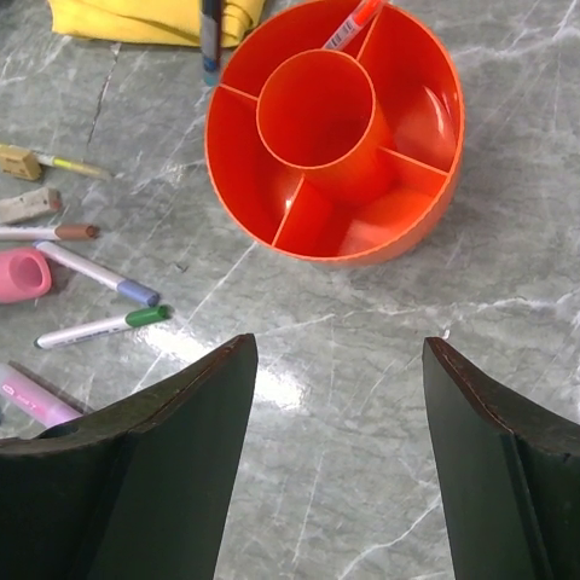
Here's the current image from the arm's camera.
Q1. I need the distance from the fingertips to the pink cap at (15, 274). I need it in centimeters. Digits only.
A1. 34.4

